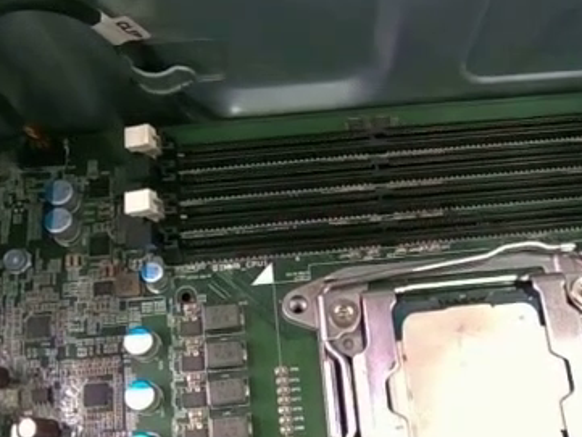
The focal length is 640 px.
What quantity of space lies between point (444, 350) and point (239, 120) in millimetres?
97

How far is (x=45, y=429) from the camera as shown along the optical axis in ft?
0.552

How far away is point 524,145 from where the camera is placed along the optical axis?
202 mm

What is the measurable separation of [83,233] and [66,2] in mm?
68

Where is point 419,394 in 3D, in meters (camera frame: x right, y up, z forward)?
(0.035, -0.048, 0.169)

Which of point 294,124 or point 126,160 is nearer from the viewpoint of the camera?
point 126,160

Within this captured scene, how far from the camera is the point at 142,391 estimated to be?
0.554 feet

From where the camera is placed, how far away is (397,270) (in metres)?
0.185

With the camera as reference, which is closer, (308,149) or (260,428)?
(260,428)

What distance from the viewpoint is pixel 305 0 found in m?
0.169

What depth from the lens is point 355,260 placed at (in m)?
0.191

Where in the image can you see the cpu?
[486, 382]

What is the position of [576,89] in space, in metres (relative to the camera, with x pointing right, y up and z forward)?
(0.093, 0.042, 0.211)

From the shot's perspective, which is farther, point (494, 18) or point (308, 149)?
point (308, 149)

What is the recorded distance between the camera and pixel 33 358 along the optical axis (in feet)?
0.598

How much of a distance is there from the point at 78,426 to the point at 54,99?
0.311ft

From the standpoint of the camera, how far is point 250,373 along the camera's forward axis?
17.9cm
